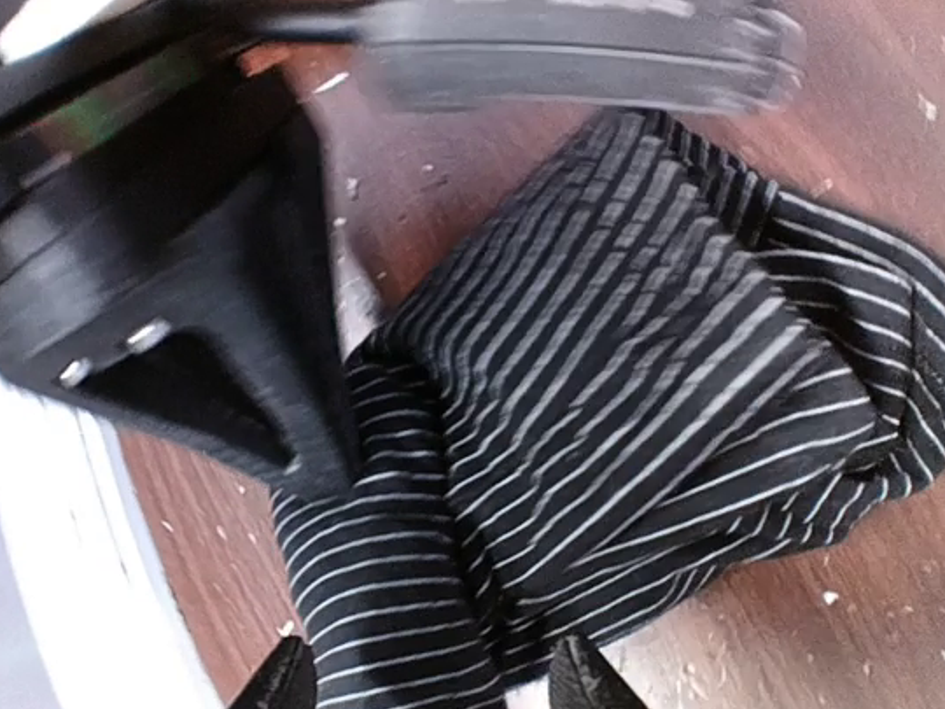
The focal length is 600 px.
* **side shift to align with the fabric near x=678, y=368:** Right by 0.05 metres.
* **lens-to-fabric near x=678, y=368 distance:** 0.11 metres.
